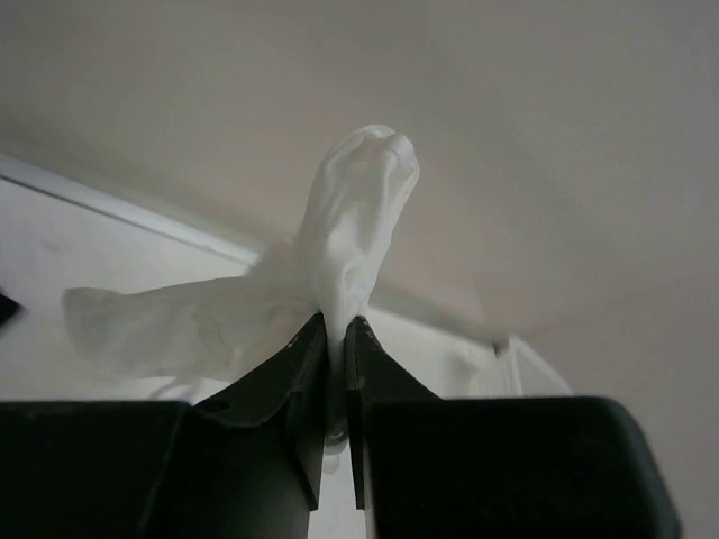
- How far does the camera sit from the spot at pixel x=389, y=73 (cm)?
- It's roughly 32.9 cm from the lens.
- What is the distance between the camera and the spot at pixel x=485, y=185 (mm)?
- The depth is 461 mm.
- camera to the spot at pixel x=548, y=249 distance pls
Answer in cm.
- The spot at pixel x=548, y=249 sits about 60.4 cm away.
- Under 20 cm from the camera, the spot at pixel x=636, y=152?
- no
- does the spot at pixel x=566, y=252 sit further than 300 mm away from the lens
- yes
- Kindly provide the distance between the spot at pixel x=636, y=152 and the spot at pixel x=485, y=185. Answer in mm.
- 149 mm or so.
